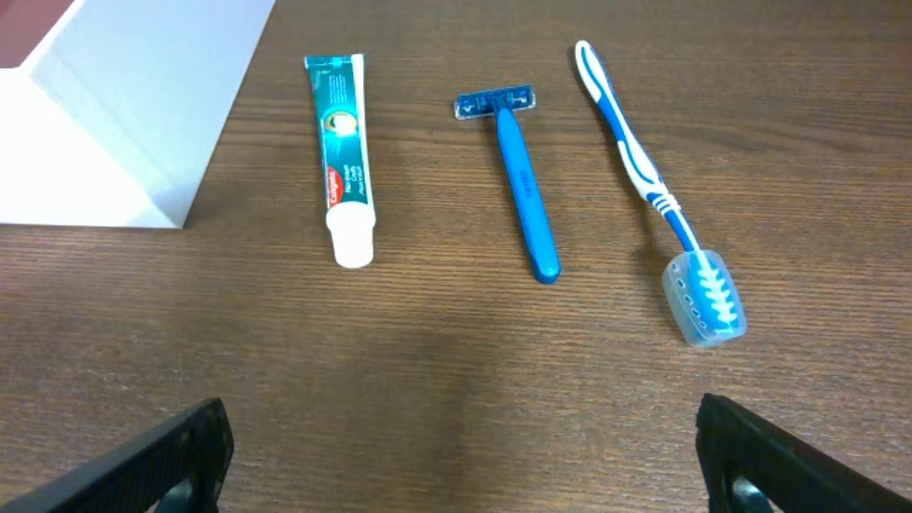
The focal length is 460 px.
Q1. Which way should the white-and-blue toothbrush near x=701, y=292 slide to get farther from the centre of the photo, right or left?
a: left
b: right
A1. b

Q2. Scanning the image like a line of Arabic text, which would you come to first, the white-and-blue toothbrush near x=701, y=292 or the toothpaste near x=337, y=70?
a: the toothpaste
b: the white-and-blue toothbrush
A2. b

Q3. With only the camera's flash as light, would the white-and-blue toothbrush near x=701, y=292 receive more flash light than the toothpaste near x=337, y=70?
a: yes
b: no
A3. a

Q4. Rejecting the object shown higher in the frame, which of the white-and-blue toothbrush near x=701, y=292 or the toothpaste near x=337, y=70 would be chosen?
a: the white-and-blue toothbrush
b: the toothpaste
A4. a

